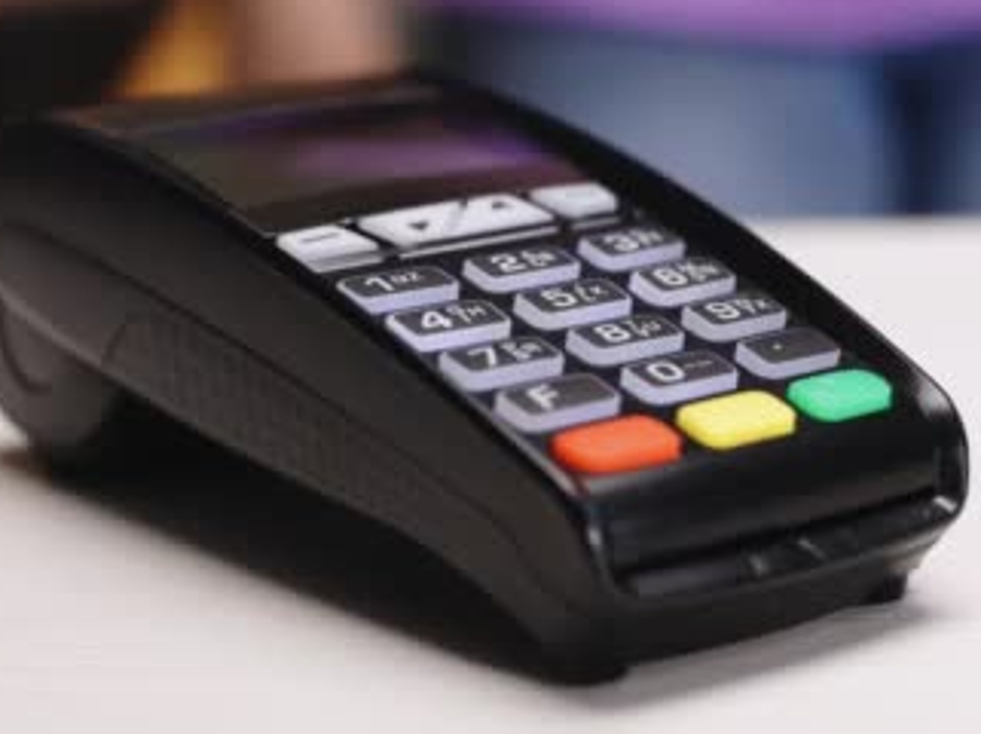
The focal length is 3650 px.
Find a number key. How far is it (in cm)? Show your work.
Pixel: (450, 325)
Endpoints: (389, 328), (508, 322)
Apparent size = sqrt((508 - 389)**2 + (328 - 322)**2) = 119 px
True size ~ 2.2 cm
Distance = focal length * true size / apparent size = 3650 * 2.2 / 119 = 67.5 cm
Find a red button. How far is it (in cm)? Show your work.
Pixel: (615, 444)
Endpoints: (551, 451), (676, 441)
Apparent size = sqrt((676 - 551)**2 + (451 - 441)**2) = 125 px
True size ~ 2.2 cm
Distance = focal length * true size / apparent size = 3650 * 2.2 / 125 = 64.2 cm
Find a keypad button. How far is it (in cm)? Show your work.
Pixel: (502, 365)
Endpoints: (441, 368), (560, 359)
Apparent size = sqrt((560 - 441)**2 + (368 - 359)**2) = 119 px
True size ~ 2.1 cm
Distance = focal length * true size / apparent size = 3650 * 2.1 / 119 = 64.4 cm
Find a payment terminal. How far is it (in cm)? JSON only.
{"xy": [459, 353], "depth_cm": 65.3}
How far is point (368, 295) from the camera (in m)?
0.67
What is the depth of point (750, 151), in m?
1.44
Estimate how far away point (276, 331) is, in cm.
66.9
